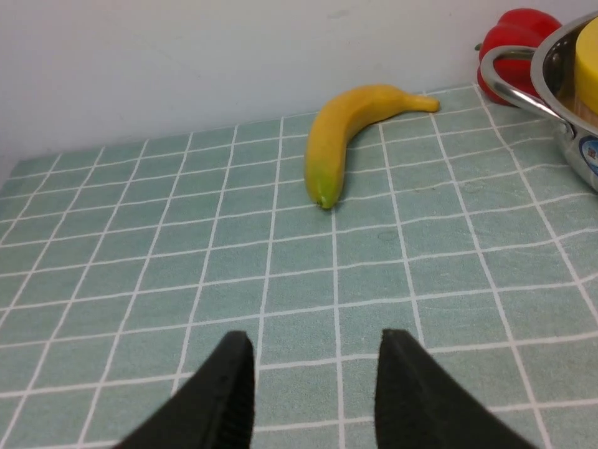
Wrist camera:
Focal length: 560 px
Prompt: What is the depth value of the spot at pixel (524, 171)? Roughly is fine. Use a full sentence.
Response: From the viewpoint of this photo, the spot at pixel (524, 171) is 40 cm away.

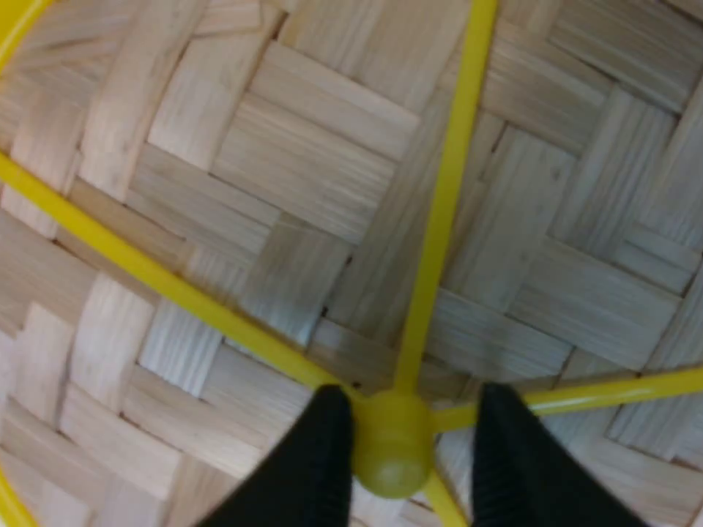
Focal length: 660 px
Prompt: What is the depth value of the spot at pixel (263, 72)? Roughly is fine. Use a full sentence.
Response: From the viewpoint of this photo, the spot at pixel (263, 72) is 11 cm away.

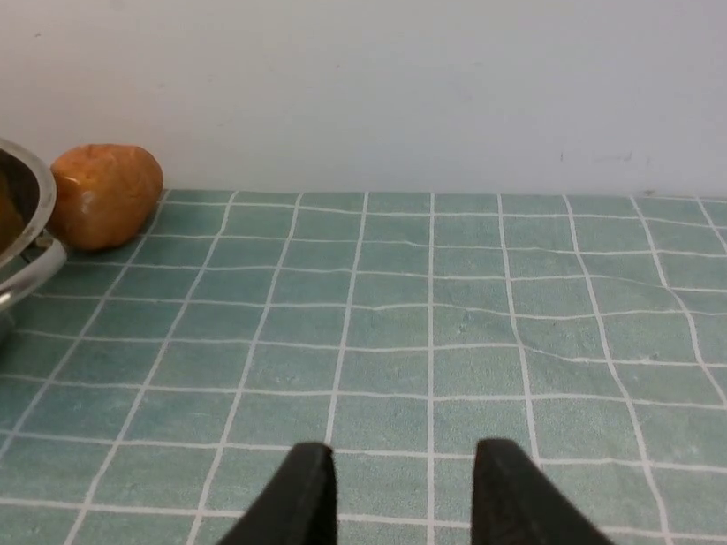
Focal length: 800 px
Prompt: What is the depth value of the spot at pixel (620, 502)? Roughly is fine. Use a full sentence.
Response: From the viewpoint of this photo, the spot at pixel (620, 502) is 34 cm away.

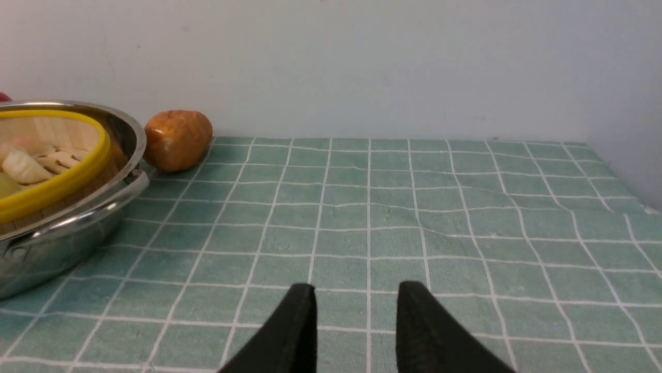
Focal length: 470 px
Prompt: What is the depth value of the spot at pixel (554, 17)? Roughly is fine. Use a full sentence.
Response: From the viewpoint of this photo, the spot at pixel (554, 17) is 51 cm away.

